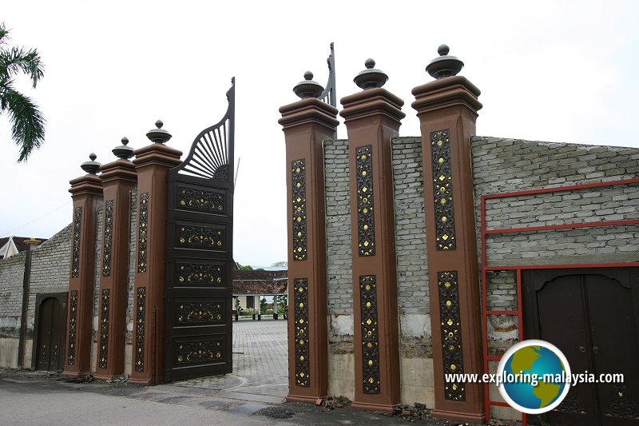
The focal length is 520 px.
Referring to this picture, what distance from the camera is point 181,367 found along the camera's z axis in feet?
30.1

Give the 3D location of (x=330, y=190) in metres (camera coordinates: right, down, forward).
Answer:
(0.16, -0.32, 7.46)

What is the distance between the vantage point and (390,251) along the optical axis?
266 inches

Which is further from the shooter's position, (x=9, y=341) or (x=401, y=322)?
(x=9, y=341)

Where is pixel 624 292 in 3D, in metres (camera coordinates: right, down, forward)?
(3.14, 0.81, 5.32)

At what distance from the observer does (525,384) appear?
18.7ft

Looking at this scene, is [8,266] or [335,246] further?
[8,266]

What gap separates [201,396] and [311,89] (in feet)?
16.1

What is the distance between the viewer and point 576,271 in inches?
219

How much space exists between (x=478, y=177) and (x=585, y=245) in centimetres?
144

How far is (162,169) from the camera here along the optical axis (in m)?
9.58

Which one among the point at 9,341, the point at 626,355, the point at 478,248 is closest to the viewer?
the point at 626,355

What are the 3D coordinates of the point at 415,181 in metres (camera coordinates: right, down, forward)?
(1.27, -0.41, 6.80)

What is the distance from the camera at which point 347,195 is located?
733 centimetres

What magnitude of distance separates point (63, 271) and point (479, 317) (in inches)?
367

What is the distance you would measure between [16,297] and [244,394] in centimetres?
763

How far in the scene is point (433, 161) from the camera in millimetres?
6531

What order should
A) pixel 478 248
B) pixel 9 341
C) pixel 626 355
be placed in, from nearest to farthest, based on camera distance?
pixel 626 355
pixel 478 248
pixel 9 341

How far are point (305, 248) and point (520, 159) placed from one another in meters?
3.06

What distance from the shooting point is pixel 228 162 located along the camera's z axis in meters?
10.4

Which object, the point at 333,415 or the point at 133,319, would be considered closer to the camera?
the point at 333,415

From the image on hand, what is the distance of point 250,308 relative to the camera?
139 ft

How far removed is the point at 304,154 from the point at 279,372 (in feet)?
16.2
